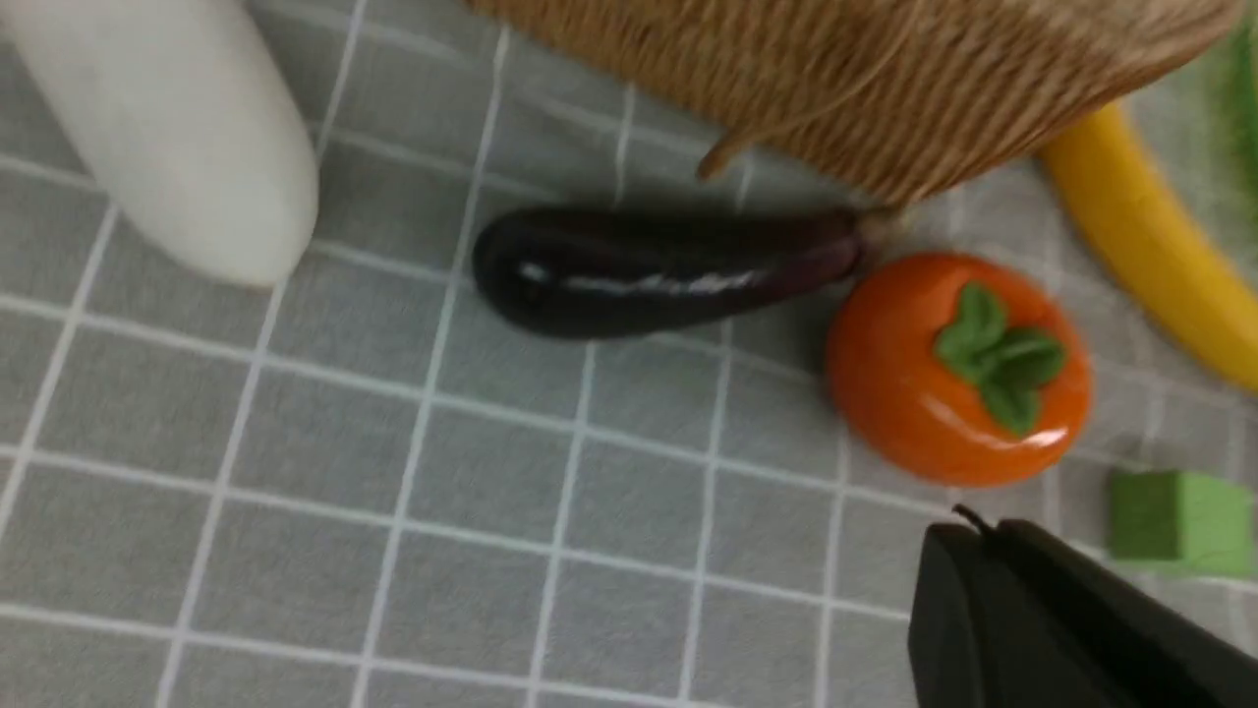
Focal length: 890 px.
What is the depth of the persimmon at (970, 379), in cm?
28.0
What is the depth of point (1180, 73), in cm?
45.6
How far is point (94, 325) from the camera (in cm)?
24.7
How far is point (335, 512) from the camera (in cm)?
25.7
